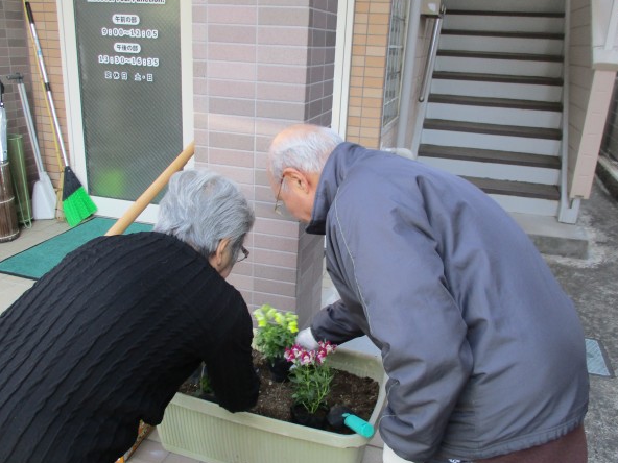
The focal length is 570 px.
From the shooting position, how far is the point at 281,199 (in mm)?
1542

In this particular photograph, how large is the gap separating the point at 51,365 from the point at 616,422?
2580 millimetres

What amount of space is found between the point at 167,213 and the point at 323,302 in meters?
1.95

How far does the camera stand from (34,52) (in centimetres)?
455

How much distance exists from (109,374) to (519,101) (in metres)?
5.45

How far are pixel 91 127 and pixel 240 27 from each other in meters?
3.00

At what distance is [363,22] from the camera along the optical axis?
4.03 metres

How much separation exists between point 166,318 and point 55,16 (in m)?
3.96

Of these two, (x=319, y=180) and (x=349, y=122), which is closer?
(x=319, y=180)

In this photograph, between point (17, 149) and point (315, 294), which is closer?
point (315, 294)

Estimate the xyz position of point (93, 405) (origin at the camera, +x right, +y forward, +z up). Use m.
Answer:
(-0.48, 1.25, -0.38)

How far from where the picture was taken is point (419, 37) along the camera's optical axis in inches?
196

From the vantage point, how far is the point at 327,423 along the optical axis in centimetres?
184

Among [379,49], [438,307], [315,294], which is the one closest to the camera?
[438,307]

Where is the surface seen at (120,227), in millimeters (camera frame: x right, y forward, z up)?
(-755, 2282, 14)

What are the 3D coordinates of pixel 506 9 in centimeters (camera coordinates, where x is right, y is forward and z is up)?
(220, 640, 247)

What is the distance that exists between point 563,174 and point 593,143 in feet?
1.74

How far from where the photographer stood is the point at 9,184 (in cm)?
423

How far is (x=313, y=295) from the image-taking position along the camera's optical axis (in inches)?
105

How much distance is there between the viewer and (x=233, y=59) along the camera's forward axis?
6.91 ft

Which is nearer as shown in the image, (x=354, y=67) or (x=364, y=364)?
(x=364, y=364)

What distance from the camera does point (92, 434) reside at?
1.27 metres

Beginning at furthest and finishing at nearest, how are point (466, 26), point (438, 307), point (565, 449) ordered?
point (466, 26) > point (565, 449) > point (438, 307)
